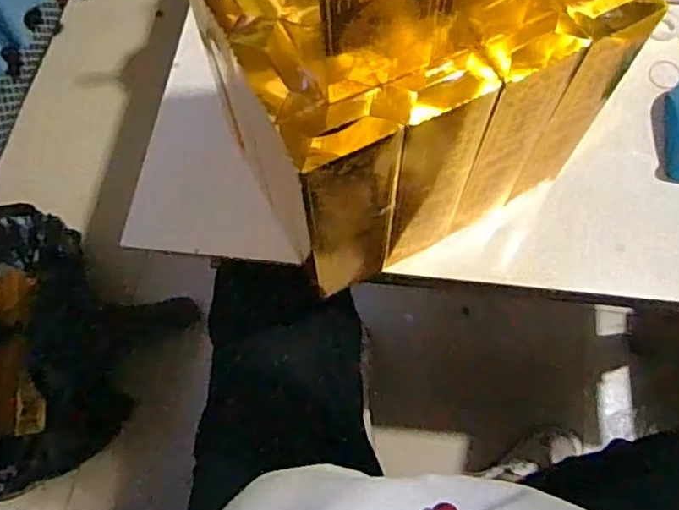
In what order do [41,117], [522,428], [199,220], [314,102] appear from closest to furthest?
[314,102]
[199,220]
[522,428]
[41,117]

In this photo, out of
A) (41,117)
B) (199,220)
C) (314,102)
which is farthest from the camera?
(41,117)

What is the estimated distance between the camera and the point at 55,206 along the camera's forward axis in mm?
1264

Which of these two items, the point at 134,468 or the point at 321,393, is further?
the point at 134,468

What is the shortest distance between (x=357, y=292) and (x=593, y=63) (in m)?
0.732

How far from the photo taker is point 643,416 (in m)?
1.011

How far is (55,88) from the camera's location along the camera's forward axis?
1.327m

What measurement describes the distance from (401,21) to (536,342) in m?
0.866

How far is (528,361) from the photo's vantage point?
1.077m

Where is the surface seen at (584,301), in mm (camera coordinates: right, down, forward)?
(450, 84, 1106)

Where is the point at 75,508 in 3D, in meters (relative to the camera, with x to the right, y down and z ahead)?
(-0.397, 0.386, 1.041)

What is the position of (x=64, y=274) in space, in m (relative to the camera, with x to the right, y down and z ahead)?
(-0.436, 0.028, 1.067)

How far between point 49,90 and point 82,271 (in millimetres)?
469

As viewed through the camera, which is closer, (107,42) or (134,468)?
(134,468)

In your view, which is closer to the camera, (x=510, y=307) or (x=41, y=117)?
(x=510, y=307)

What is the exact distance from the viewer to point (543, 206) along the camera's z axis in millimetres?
622

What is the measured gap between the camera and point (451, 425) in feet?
3.481

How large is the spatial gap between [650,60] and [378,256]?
0.392 metres

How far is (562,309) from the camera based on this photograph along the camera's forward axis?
1.079 meters

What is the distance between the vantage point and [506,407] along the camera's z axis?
1064 millimetres

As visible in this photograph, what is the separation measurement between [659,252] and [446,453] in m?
0.564

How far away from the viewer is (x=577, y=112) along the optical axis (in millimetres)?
477

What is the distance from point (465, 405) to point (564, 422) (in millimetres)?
169
